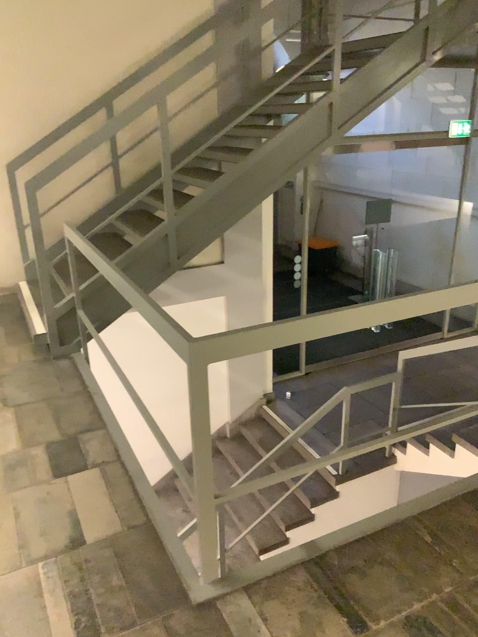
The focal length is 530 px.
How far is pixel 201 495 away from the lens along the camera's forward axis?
1.69 m

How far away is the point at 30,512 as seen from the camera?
2.11 m

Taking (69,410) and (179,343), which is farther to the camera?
(69,410)

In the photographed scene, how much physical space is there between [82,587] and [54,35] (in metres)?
4.15

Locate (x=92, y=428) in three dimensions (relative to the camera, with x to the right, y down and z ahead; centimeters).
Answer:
(-75, 60, 271)

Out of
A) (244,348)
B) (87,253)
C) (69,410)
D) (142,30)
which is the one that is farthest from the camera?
(142,30)

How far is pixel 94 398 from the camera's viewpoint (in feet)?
9.96

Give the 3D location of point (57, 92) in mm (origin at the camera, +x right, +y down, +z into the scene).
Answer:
(-1511, -1836, 4434)

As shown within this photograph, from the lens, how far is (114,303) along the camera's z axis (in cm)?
364

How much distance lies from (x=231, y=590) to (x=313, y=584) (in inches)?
10.9

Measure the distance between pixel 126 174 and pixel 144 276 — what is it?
5.78 feet

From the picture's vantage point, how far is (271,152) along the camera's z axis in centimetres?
377

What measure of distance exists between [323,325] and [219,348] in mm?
388

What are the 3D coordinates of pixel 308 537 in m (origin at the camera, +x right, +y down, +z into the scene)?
(0.27, 0.86, 2.01)

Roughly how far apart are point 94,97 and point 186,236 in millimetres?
1788

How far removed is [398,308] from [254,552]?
1.02 metres

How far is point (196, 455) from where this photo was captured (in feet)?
5.35

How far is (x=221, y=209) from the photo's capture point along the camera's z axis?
371 centimetres

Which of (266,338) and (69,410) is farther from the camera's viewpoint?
(69,410)

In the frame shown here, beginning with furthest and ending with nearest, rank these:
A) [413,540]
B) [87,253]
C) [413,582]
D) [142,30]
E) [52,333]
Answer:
[142,30] > [52,333] > [87,253] > [413,540] > [413,582]

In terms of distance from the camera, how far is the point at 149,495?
2172mm

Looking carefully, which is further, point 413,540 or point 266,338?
point 413,540

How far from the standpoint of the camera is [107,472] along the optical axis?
2.35 meters
